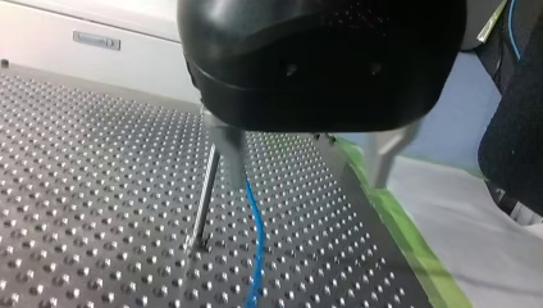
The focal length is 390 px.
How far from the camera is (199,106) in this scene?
2.130 feet

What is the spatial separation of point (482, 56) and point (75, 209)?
1144 millimetres

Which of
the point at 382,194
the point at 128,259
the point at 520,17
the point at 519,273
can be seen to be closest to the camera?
the point at 128,259

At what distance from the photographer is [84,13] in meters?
1.008

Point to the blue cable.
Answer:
(260, 235)

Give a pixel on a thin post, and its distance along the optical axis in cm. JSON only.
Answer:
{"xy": [205, 193], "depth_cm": 29.2}

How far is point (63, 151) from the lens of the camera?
39.4 centimetres

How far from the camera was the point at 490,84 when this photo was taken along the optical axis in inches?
41.28

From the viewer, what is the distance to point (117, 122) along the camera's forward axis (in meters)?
0.497

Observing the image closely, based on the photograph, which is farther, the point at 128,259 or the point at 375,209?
the point at 375,209

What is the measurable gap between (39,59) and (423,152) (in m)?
0.997

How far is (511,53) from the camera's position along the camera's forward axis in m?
1.020

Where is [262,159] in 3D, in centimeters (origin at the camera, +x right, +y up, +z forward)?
(-1.8, 0.8, 51.0)

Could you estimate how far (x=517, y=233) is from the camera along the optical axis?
0.584 m

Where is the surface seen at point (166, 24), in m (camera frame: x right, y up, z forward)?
(-0.312, 0.403, 1.108)

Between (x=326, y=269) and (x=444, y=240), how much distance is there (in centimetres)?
19.1

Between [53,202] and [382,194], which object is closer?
[53,202]

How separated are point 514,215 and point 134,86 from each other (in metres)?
0.954

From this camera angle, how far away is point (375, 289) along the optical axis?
32.1cm
